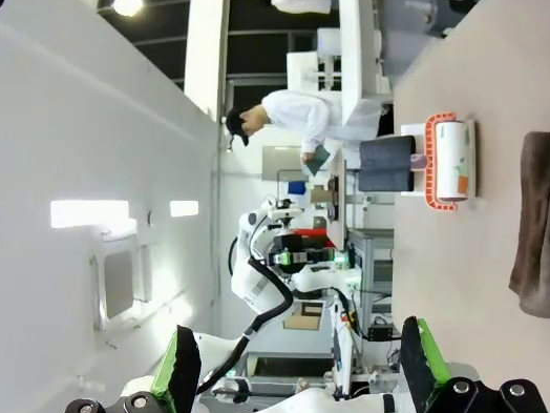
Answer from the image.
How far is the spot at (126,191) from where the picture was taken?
From where the picture was taken, the spot at (126,191) is about 3.09 m away.

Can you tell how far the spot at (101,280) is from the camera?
The scene depth at the spot at (101,280) is 2.60 m.

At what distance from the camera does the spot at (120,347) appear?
The spot at (120,347) sits 2.84 m from the camera.

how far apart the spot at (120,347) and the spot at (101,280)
The vector from the spot at (120,347) to the spot at (101,280) has a length of 0.67 m.

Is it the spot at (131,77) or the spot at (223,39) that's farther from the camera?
Seen from the camera, of the spot at (131,77) and the spot at (223,39) the further one is the spot at (223,39).

